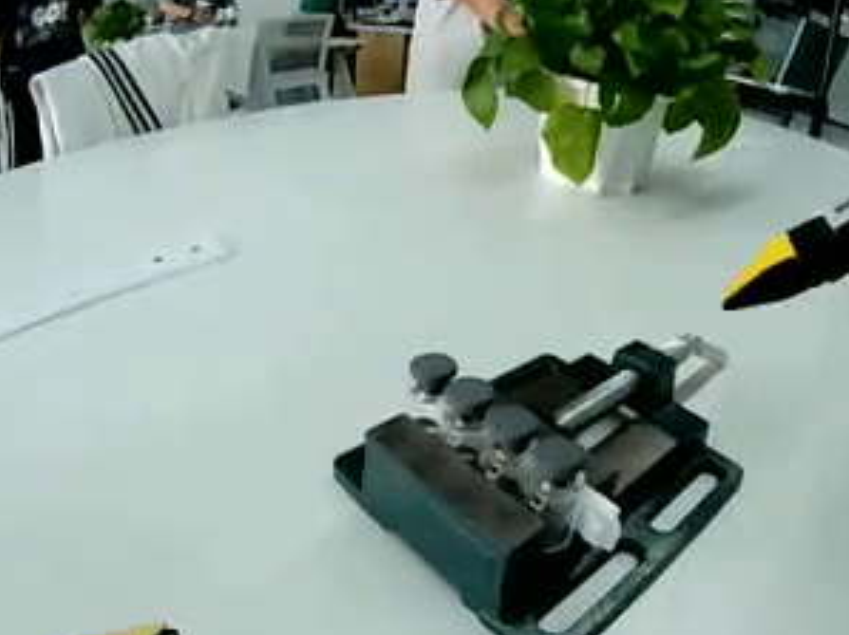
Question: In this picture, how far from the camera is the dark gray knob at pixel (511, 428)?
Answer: 218 mm

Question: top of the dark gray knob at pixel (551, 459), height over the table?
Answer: 60 mm

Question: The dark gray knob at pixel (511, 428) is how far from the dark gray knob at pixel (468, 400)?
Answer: 21 mm

